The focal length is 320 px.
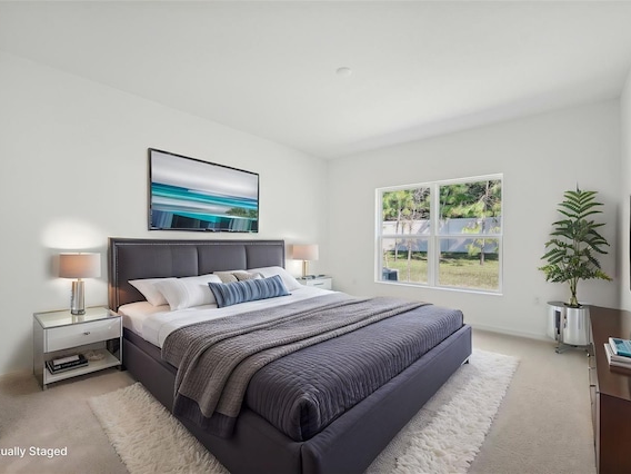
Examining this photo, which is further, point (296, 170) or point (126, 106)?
point (296, 170)

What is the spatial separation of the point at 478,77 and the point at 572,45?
68 centimetres

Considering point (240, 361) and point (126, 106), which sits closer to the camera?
point (240, 361)

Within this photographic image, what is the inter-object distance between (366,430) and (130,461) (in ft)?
4.20

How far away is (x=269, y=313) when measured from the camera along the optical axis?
2720mm

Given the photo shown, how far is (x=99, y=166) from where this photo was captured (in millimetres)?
3152

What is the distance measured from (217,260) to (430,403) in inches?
109

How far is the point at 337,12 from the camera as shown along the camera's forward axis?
212cm

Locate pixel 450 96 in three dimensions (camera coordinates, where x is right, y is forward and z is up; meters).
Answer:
(1.40, 3.26, 1.46)

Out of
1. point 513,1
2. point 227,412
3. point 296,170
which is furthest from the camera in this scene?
point 296,170

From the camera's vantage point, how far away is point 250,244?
171 inches

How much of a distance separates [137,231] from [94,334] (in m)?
1.14

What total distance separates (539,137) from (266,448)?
4261mm

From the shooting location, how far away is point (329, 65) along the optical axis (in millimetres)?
2717

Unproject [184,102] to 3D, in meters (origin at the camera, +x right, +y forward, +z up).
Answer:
(-1.44, 3.51, 1.48)

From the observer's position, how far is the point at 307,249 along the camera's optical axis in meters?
4.87

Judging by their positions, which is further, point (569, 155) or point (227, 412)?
point (569, 155)

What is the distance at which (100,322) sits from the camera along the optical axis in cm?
270

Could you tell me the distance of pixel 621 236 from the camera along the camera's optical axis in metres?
3.12

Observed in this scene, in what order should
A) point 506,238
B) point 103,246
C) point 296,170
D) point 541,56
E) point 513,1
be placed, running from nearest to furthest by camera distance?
1. point 513,1
2. point 541,56
3. point 103,246
4. point 506,238
5. point 296,170

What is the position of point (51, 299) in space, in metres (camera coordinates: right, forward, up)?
(-2.37, 2.89, -0.57)

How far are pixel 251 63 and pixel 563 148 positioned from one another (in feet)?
11.6

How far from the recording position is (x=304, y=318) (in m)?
2.54
